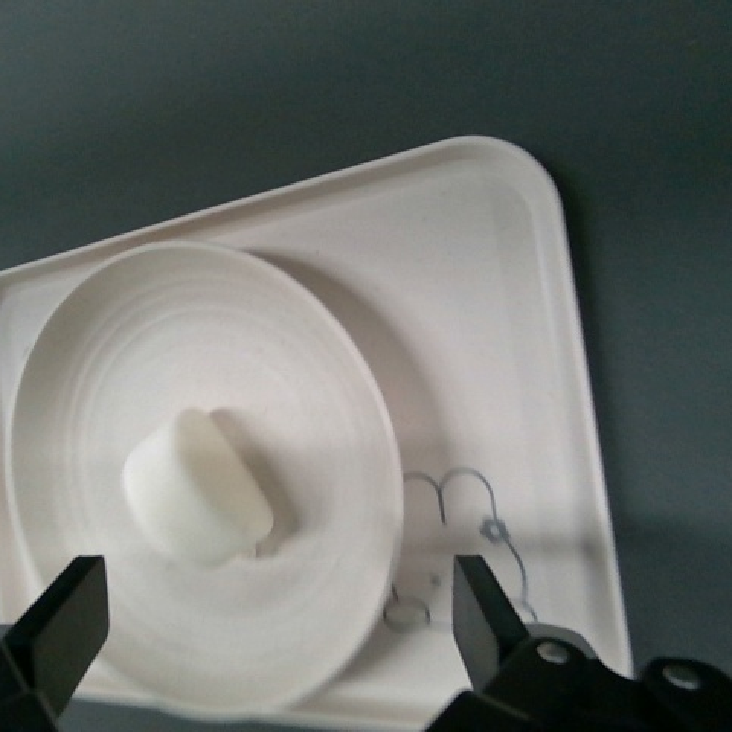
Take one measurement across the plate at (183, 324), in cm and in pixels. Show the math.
Physical span ≈ 20.4 cm
Opposite edges: (70, 293), (348, 660)
Span in the image = sqrt((348 - 70)^2 + (660 - 293)^2) = 460 px
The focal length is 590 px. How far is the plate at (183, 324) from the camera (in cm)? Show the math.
Depth = focal length * physical span / span in the image = 590 * 20.4 / 460 = 26.2 cm
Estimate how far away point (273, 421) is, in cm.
25.4
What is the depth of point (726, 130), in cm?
19.1
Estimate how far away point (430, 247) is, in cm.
22.8
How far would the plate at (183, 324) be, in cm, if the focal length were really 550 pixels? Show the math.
Depth = focal length * physical span / span in the image = 550 * 20.4 / 460 = 24.4 cm
